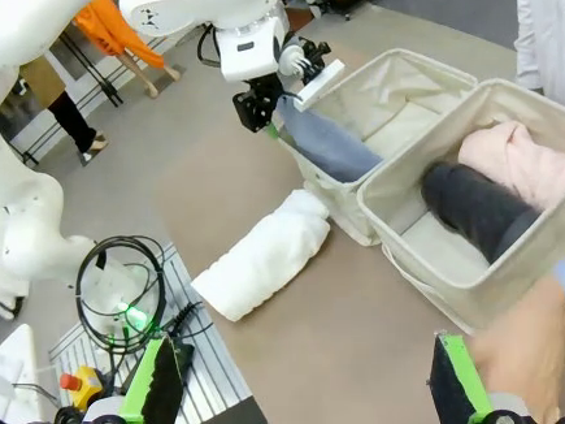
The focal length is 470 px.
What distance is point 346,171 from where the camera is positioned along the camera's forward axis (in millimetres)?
723

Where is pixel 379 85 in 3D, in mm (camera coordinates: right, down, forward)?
(174, -228, 816)

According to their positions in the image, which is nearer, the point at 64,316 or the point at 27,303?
the point at 64,316

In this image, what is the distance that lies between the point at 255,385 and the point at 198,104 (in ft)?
9.304

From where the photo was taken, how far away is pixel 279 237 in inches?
28.00

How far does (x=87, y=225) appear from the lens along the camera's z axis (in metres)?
3.002

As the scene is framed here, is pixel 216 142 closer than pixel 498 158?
No

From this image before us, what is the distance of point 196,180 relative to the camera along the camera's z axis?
3.420 feet

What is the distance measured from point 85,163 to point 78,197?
42.3 cm

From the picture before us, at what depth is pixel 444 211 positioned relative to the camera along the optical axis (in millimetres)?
626

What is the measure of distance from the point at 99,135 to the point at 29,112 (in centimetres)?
93.0

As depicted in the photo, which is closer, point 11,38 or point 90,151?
point 11,38

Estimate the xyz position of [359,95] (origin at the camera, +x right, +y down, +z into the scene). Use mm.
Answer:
(135, -207, 814)

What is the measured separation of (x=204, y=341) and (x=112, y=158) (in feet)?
9.217

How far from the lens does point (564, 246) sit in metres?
0.514

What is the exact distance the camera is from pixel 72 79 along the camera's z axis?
13.178 ft

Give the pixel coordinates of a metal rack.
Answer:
(234, 388)

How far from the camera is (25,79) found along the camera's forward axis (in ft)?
10.513
